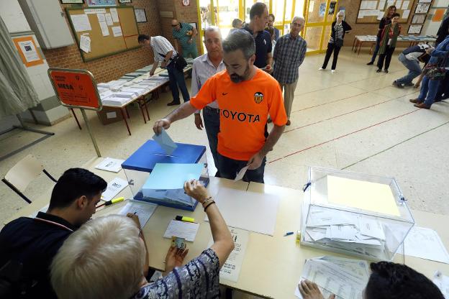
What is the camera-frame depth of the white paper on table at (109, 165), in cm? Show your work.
Edges: (97, 163), (121, 167)
True size across the view ~ 20.6 cm
Size in the image = sqrt((121 - 97)**2 + (167 - 163)**2) = 24 px
Focal length ~ 230 px
Distance from the camera = focal length * true size / size in the image = 230 * 20.6 / 24 = 197.4 cm
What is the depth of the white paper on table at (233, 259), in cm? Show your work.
Edges: (240, 229), (229, 281)
True size across the view ~ 27.2 cm
Size in the image = sqrt((240 - 229)**2 + (281 - 229)**2) = 53 px
Distance from the camera = focal length * true size / size in the image = 230 * 27.2 / 53 = 118.0 cm
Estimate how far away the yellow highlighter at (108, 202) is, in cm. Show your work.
Edges: (96, 207), (124, 198)
True size across the view ~ 20.1 cm
Size in the image = sqrt((124 - 96)**2 + (207 - 198)**2) = 29 px
Distance from the camera = focal length * true size / size in the image = 230 * 20.1 / 29 = 159.4 cm
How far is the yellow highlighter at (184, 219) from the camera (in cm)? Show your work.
Edges: (175, 217), (194, 220)
True size across the view ~ 12.0 cm
Size in the image = sqrt((194 - 175)**2 + (220 - 217)**2) = 19 px
Distance from the camera = focal length * true size / size in the image = 230 * 12.0 / 19 = 145.3 cm
